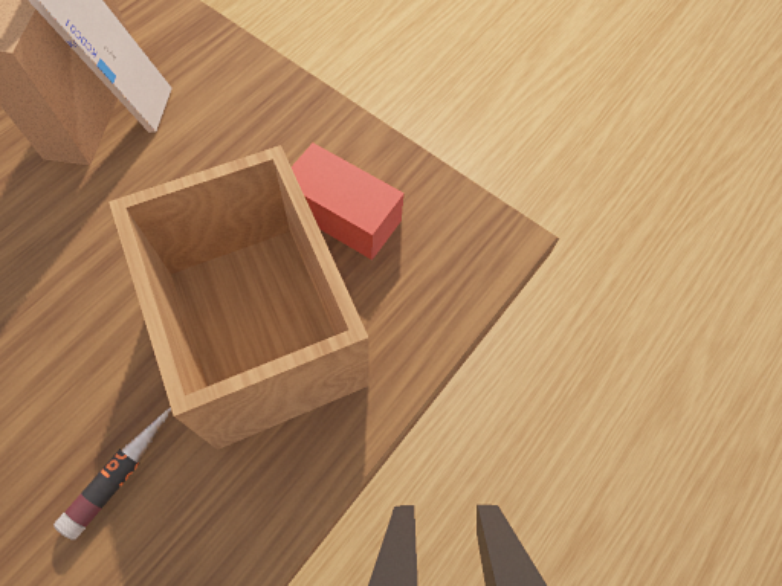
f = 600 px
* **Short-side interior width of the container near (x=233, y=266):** 9 cm
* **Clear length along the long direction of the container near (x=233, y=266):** 12 cm
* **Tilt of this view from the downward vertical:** 24 degrees
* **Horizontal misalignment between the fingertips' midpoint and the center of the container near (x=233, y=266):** 17 cm
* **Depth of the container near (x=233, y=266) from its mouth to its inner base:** 9 cm
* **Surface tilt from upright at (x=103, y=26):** 17 degrees
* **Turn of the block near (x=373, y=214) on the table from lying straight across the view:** 33 degrees
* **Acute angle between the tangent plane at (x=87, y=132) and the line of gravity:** 0 degrees
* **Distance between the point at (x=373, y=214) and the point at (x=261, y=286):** 10 cm
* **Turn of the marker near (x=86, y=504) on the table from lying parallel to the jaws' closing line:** 55 degrees
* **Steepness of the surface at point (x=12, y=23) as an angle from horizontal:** 0 degrees
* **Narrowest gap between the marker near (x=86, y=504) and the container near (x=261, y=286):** 2 cm
